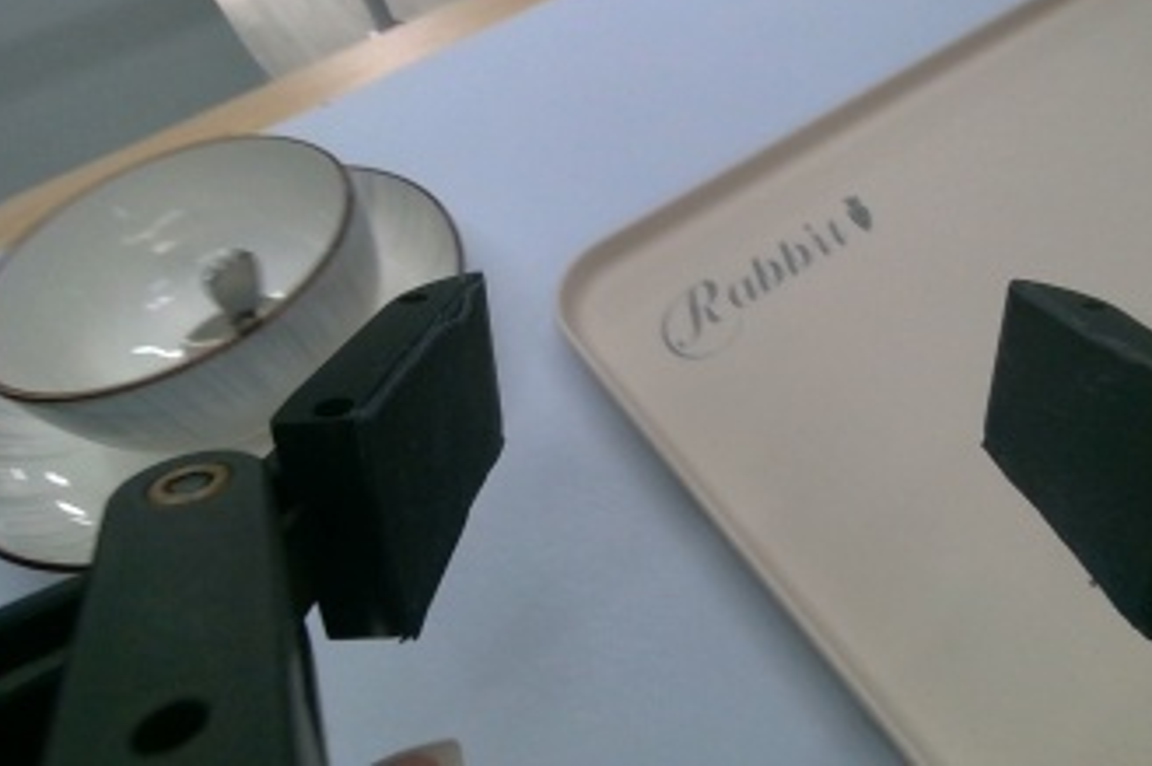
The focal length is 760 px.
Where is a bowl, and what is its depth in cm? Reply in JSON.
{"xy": [183, 288], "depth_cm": 27.0}
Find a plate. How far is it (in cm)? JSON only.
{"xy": [36, 477], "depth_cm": 25.9}
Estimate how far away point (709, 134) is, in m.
0.354
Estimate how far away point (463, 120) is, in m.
0.392
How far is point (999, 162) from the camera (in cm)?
30.8
